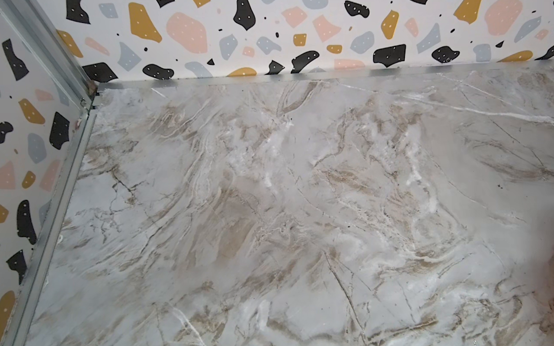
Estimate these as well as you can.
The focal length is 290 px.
What's the camera's distance to the point at x=272, y=27 in metres? Number only.
=> 0.491
What's the camera's distance to the point at x=182, y=317 in metres? Number only.
=> 0.306
What's the camera's distance to the point at x=539, y=97 in metres? Number only.
=> 0.457
What's the camera's distance to the point at x=93, y=320 in metres? Number only.
=> 0.311
